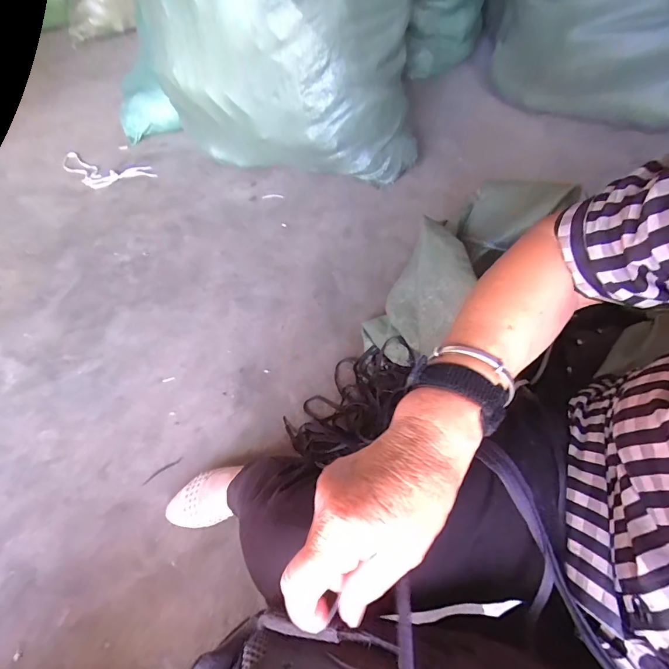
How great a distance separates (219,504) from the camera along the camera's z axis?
25.57 inches

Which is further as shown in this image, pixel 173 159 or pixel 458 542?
pixel 173 159

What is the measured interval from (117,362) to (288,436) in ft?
1.512

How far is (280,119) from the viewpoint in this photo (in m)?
1.021

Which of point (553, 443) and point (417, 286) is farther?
point (417, 286)

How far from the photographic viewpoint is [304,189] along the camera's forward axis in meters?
1.238

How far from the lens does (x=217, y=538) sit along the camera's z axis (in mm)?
671

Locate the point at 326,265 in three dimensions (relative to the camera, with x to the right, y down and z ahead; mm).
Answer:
(-23, -197, 1079)

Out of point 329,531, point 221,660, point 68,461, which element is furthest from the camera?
point 68,461

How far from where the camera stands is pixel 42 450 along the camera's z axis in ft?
2.631

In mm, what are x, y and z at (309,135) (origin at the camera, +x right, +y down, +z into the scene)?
(-72, -561, 1065)

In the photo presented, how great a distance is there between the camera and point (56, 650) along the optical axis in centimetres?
60.4

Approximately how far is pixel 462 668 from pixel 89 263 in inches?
49.65

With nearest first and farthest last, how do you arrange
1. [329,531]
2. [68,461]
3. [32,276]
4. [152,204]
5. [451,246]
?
[329,531]
[451,246]
[68,461]
[32,276]
[152,204]

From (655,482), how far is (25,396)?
1.105 meters

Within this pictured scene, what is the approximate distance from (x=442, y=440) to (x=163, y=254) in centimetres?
107.6

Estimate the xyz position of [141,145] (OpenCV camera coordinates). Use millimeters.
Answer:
(-748, -733, 1462)

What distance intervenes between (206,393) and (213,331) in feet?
0.578

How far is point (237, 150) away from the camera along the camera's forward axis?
1177mm

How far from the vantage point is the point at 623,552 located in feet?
0.785

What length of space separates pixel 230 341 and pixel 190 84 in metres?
0.674

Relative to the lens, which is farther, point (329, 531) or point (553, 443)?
point (553, 443)

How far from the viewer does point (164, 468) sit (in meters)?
0.753
